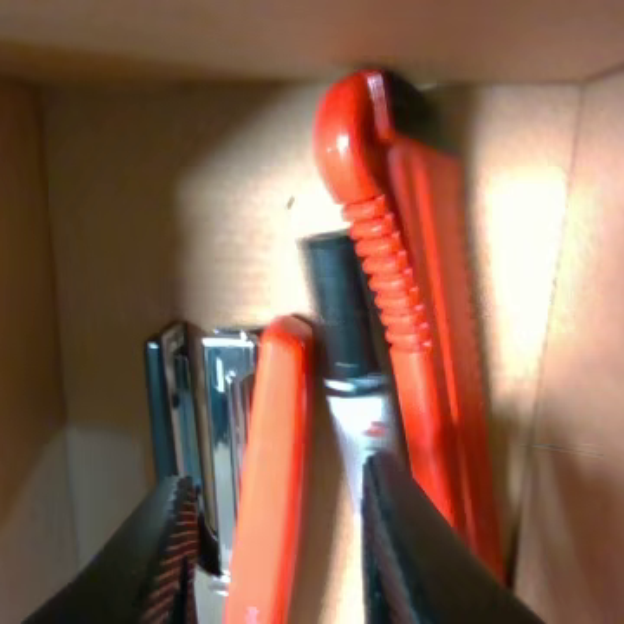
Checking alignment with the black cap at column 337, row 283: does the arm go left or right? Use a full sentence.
With respect to the fingers, the black cap at column 337, row 283 is located on the right.
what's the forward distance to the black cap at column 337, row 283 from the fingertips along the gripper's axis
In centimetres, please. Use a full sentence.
Along where the gripper points, the separation between its tips and the black cap at column 337, row 283 is 4.2 centimetres.
